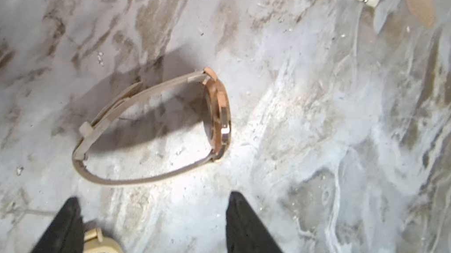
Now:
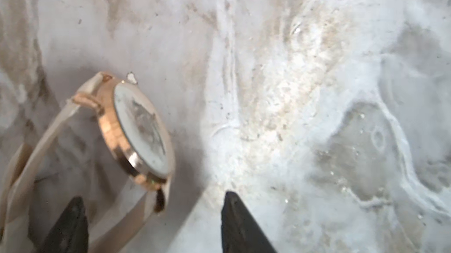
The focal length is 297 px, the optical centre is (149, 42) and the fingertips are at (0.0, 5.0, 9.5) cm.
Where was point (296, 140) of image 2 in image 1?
[283, 173]
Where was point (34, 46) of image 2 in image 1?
[168, 33]
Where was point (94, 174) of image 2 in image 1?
[159, 133]
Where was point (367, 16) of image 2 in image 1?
[351, 121]
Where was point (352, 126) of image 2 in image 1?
[316, 181]
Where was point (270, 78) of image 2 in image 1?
[287, 128]
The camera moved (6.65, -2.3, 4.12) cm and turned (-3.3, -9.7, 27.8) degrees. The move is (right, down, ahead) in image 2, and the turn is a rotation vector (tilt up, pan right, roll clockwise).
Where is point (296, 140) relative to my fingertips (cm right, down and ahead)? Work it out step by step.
In image 1: (283, 173)
Lens distortion: small
Without the rotation = (283, 173) rotated by (3.3, 9.7, -27.8) degrees = (393, 70)
Parallax in x = 393 - 296 = 97 px
Pixels from centre = 393 - 149 = 244 px
Depth = (focal length · move right - pixels from centre · move ahead) / parallax = (297 · 6.65 - 244 · 4.12) / 97 = (1975.05 - 1005.28) / 97 = 969.77 / 97 = 10.0 cm
Right of the camera ≈ 5.0 cm
Down from the camera ≈ 3.1 cm
From the fingertips = (right, down, depth) - fingertips = (5.0, 3.1, 10.0) - (0.0, 5.0, 9.5) = (5.0, -1.9, 0.5) cm
Between the fingers? maybe
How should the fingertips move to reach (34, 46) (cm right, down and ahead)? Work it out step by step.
In image 1: (168, 33)
Lens distortion: small
Without the rotation = (168, 33) rotated by (3.3, 9.7, -27.8) degrees = (207, -4)
Parallax in x = 207 - 34 = 173 px
Pixels from centre = 207 - 149 = 58 px
Depth = (focal length · move right - pixels from centre · move ahead) / parallax = (297 · 6.65 - 58 · 4.12) / 173 = (1975.05 - 238.96) / 173 = 1736.09 / 173 = 10.0 cm
Right of the camera = (x - centre x) · depth / focal length = (34 - 149) · 10.0 / 297 = -3.9 cm
Down from the camera = (y - centre y) · depth / focal length = (46 - 42) · 10.0 / 297 = 0.1 cm
From the fingertips = (right, down, depth) - fingertips = (-3.9, 0.1, 10.0) - (0.0, 5.0, 9.5) = (-3.9, -4.9, 0.5) cm
Between the fingers? no
